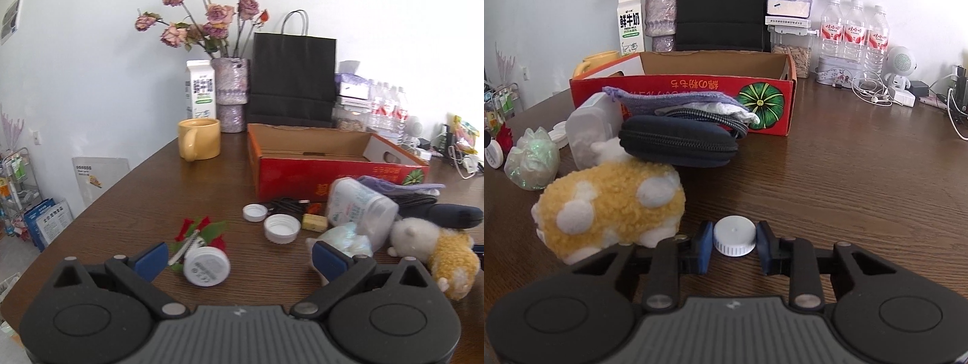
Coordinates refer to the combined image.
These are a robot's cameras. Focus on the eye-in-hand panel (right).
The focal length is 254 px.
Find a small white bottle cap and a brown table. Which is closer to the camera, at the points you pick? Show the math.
Small white bottle cap: at (733, 233), depth ~ 13.9 cm
Brown table: at (853, 193), depth ~ 21.5 cm
Compare the depths: 13.9 < 21.5
Closer to the camera: small white bottle cap
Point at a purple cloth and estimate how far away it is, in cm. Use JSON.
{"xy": [666, 98], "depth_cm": 21.2}
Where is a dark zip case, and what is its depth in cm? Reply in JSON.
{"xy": [679, 143], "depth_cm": 13.0}
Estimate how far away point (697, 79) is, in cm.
28.0
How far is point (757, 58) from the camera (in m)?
0.461
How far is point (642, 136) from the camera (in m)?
0.131
